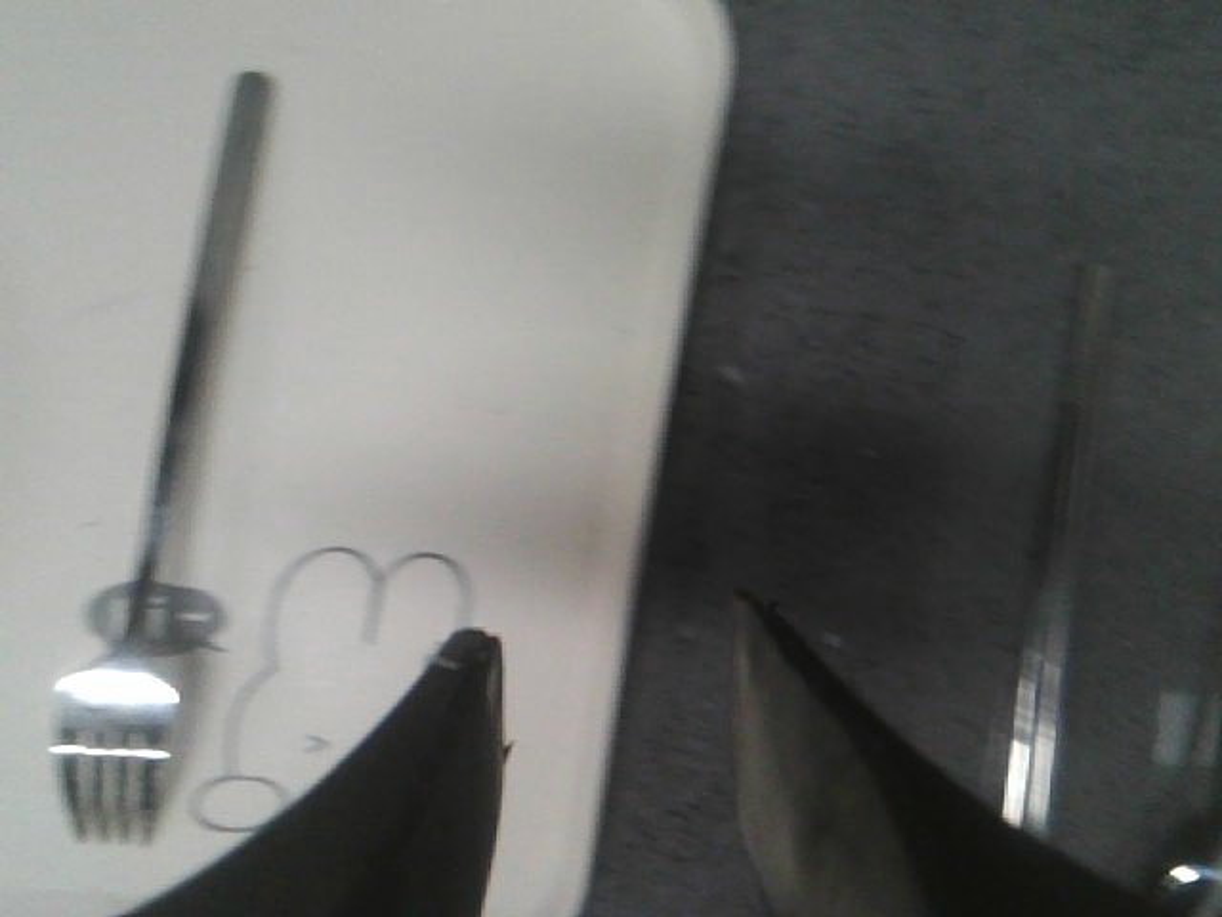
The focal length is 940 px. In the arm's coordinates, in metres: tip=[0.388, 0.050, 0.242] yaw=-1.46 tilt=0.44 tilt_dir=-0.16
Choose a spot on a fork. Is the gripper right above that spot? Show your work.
Fork: pixel (121, 702)
Spot straight below the gripper: (564, 597)
Offset right in the picture ≈ -0.106 m
Offset up in the picture ≈ -0.021 m
Picture right, in the arm's axes = (cos(yaw), sin(yaw)) = (cos(-1.46), sin(-1.46)) = (0.111, -0.994)
Picture up, in the arm's axes = (-sin(yaw), cos(yaw)) = (0.994, 0.111)
Move = offset right × picture right + offset up × picture up = -0.106 × (0.111, -0.994) + (-0.021) × (0.994, 0.111) = (-0.033, 0.103) m
New position = tip + move = (0.388, 0.050) + (-0.033, 0.103) = (0.355, 0.153) m
Length of the move = √((-0.033)² + 0.103²) = 0.108 m
Lined up (within 0.02 m)? 0.108 ≥ 0.02, so no
